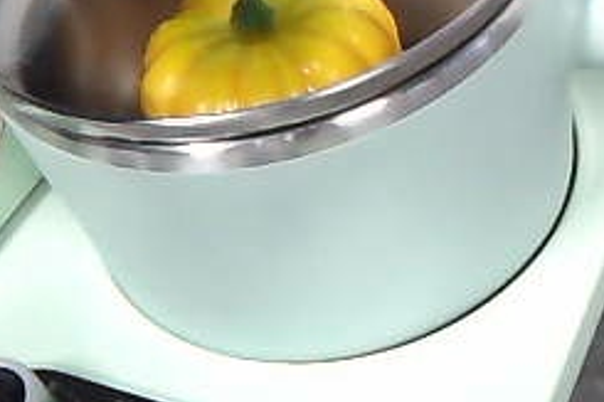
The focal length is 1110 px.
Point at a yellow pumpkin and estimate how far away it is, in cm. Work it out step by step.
Pixel: (282, 33)
Edge pixels: (144, 61), (381, 2)
Size in the image = sqrt((381 - 144)**2 + (61 - 2)**2) = 244 px
True size ~ 7.1 cm
Depth = focal length * true size / size in the image = 1110 * 7.1 / 244 = 32.3 cm
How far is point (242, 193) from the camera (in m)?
0.26
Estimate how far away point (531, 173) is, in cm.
29.8
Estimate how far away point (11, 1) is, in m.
0.30
